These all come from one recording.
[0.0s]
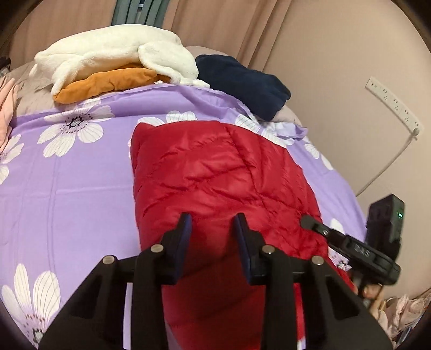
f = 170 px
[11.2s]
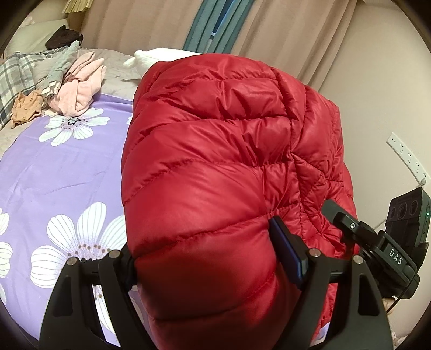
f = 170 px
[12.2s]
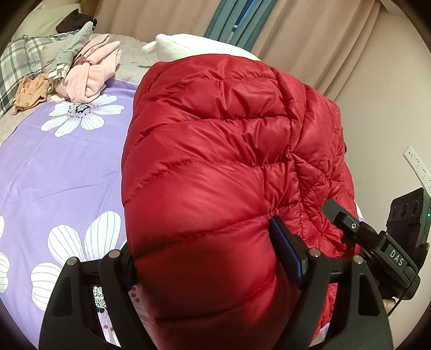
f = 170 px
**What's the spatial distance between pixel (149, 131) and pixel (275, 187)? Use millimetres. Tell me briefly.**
Between pixel (149, 131) and pixel (275, 187), the distance is 80 millimetres.

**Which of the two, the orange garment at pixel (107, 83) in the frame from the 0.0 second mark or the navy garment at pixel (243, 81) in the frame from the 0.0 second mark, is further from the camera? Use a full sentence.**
Looking at the orange garment at pixel (107, 83) in the frame from the 0.0 second mark and the navy garment at pixel (243, 81) in the frame from the 0.0 second mark, the one further back is the navy garment.

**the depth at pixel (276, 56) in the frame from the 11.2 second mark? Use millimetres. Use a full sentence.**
Relative to the camera, pixel (276, 56) in the frame from the 11.2 second mark sits at a depth of 1033 millimetres.

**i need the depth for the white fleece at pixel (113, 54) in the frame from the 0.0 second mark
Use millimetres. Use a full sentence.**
The white fleece at pixel (113, 54) in the frame from the 0.0 second mark lies at roughly 278 millimetres from the camera.

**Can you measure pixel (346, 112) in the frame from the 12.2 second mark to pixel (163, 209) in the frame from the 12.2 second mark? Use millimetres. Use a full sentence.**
Pixel (163, 209) in the frame from the 12.2 second mark lies at a distance from pixel (346, 112) in the frame from the 12.2 second mark of about 1618 millimetres.

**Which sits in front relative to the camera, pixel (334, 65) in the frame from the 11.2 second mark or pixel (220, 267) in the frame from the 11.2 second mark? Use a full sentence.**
Checking pixel (334, 65) in the frame from the 11.2 second mark against pixel (220, 267) in the frame from the 11.2 second mark, the one with less depth is pixel (220, 267) in the frame from the 11.2 second mark.

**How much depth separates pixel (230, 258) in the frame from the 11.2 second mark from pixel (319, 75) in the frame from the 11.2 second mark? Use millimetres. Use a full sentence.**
The depth gap between pixel (230, 258) in the frame from the 11.2 second mark and the farther pixel (319, 75) in the frame from the 11.2 second mark is 1061 millimetres.

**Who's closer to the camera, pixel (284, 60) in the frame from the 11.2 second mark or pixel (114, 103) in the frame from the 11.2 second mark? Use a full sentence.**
Between pixel (284, 60) in the frame from the 11.2 second mark and pixel (114, 103) in the frame from the 11.2 second mark, the one that comes first in depth is pixel (114, 103) in the frame from the 11.2 second mark.

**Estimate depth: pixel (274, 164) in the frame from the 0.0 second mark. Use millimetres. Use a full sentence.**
Pixel (274, 164) in the frame from the 0.0 second mark appears at a camera distance of 176 millimetres.

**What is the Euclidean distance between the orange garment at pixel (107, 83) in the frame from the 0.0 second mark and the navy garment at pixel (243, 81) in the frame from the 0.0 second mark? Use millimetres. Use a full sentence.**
The navy garment at pixel (243, 81) in the frame from the 0.0 second mark lies at a distance from the orange garment at pixel (107, 83) in the frame from the 0.0 second mark of about 386 millimetres.

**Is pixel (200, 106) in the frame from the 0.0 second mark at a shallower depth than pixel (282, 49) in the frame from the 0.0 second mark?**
yes

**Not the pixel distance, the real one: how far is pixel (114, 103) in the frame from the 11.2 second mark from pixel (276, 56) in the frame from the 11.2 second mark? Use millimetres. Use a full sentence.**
From pixel (114, 103) in the frame from the 11.2 second mark to pixel (276, 56) in the frame from the 11.2 second mark it is 1251 millimetres.

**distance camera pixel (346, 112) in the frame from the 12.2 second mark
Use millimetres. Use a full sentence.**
The camera is separated from pixel (346, 112) in the frame from the 12.2 second mark by 1037 millimetres.

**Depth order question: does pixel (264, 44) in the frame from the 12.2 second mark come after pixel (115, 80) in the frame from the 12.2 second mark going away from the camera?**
yes

